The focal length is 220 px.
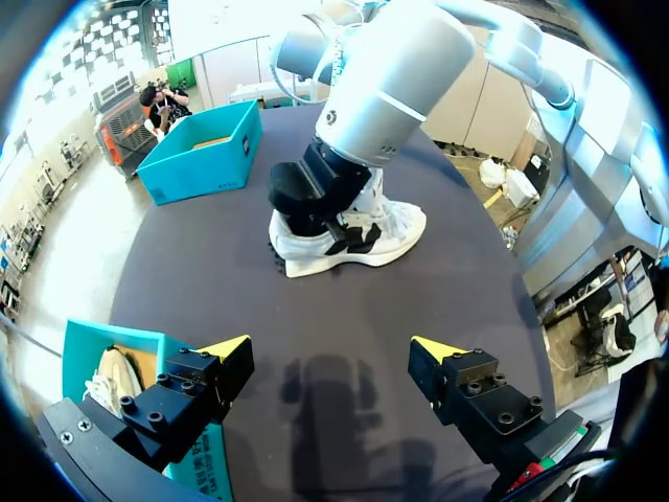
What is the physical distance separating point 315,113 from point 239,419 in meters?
1.046

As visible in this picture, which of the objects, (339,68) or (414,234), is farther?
(414,234)

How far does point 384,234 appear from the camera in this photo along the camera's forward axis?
1.190 feet

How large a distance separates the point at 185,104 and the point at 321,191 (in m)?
2.457

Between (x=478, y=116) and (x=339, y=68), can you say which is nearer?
(x=339, y=68)

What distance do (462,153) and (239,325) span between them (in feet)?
9.400

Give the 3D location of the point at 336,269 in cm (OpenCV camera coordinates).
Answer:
(0.6, 2.3, 38.9)

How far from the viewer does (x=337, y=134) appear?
0.188m

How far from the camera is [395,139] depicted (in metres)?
0.185

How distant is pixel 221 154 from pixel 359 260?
1.268 ft

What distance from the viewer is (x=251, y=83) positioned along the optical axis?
1.727m

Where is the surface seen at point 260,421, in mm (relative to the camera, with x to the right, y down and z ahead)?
(-104, 240, 241)

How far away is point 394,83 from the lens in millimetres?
137

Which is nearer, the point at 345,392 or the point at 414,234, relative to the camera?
the point at 345,392

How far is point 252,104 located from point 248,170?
0.893 ft

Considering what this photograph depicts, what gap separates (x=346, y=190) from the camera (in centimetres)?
25.4

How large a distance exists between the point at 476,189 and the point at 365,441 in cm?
230.3

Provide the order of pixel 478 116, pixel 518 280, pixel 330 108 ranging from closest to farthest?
pixel 330 108 < pixel 518 280 < pixel 478 116

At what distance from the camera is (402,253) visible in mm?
388

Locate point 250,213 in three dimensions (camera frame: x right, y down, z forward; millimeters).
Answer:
(-184, -94, 464)

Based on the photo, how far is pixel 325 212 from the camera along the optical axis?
0.276 m

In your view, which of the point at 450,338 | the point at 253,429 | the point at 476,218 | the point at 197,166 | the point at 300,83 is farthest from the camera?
the point at 300,83

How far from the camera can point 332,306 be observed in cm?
34.9
